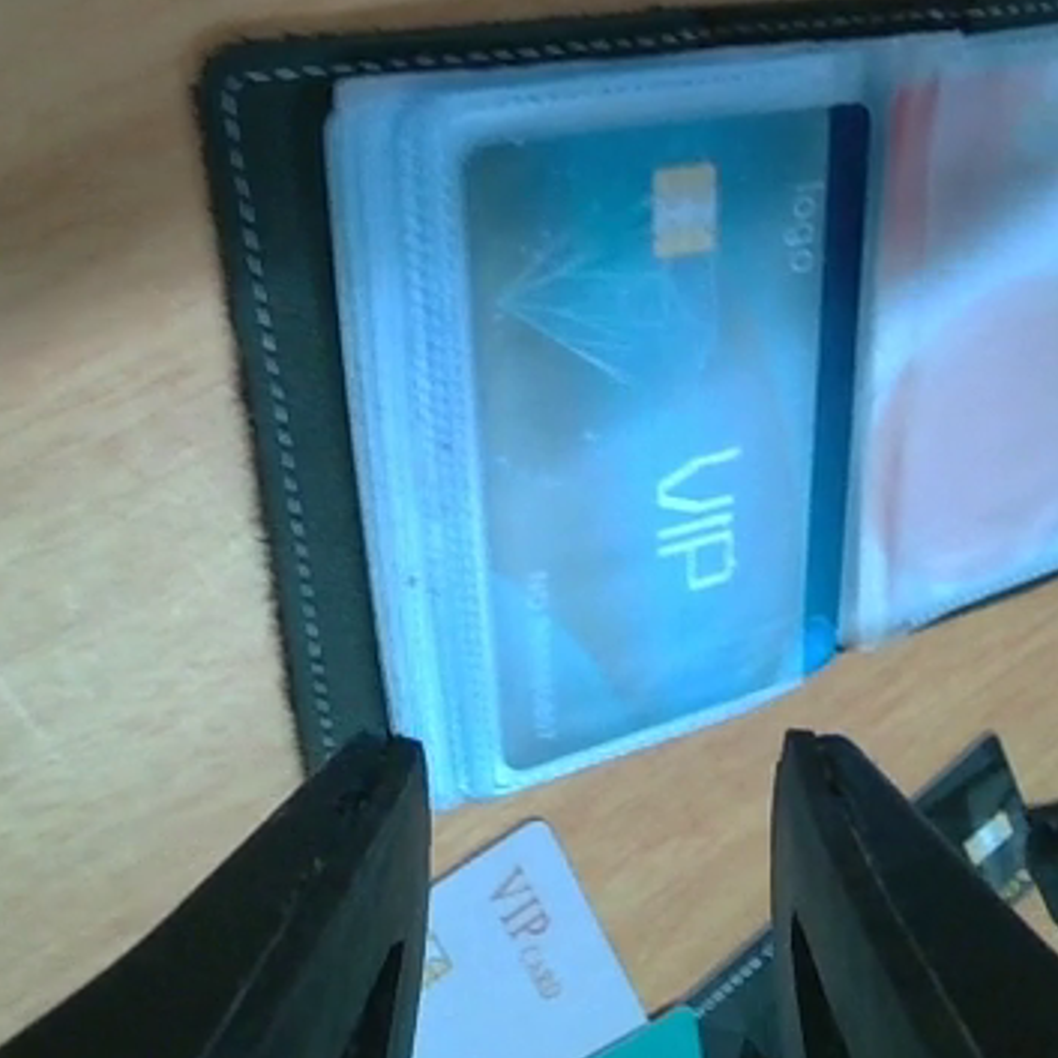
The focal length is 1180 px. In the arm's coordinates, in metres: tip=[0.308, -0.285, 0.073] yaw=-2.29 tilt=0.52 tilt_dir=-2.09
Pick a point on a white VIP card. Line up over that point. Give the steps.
White VIP card: at (526, 987)
Going straight down, the gripper lands at: (385, 528)
Offset right in the picture ≈ 0.022 m
Offset up in the picture ≈ -0.094 m
Picture right, in the arm's axes = (cos(yaw), sin(yaw)) = (cos(-2.29), sin(-2.29)) = (-0.659, -0.752)
Picture up, in the arm's axes = (-sin(yaw), cos(yaw)) = (0.752, -0.659)
Move = offset right · picture right + offset up · picture up = 0.022 · (-0.659, -0.752) + (-0.094) · (0.752, -0.659) = (-0.085, 0.045) m
New position = tip + move = (0.308, -0.285) + (-0.085, 0.045) = (0.223, -0.240) m
Distance to move = √((-0.085)² + 0.045²) = 0.096 m
Already lined up (within 0.02 m)? 0.096 ≥ 0.02, so no
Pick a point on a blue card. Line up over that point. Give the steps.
Blue card: at (666, 271)
Going straight down, the gripper lands at: (385, 528)
Offset right in the picture ≈ 0.035 m
Offset up in the picture ≈ 0.028 m
Picture right, in the arm's axes = (cos(yaw), sin(yaw)) = (cos(-2.29), sin(-2.29)) = (-0.659, -0.752)
Picture up, in the arm's axes = (-sin(yaw), cos(yaw)) = (0.752, -0.659)
Move = offset right · picture right + offset up · picture up = 0.035 · (-0.659, -0.752) + 0.028 · (0.752, -0.659) = (-0.002, -0.045) m
New position = tip + move = (0.308, -0.285) + (-0.002, -0.045) = (0.306, -0.330) m
Distance to move = √((-0.002)² + (-0.045)²) = 0.045 m
Already lined up (within 0.02 m)? 0.045 ≥ 0.02, so no
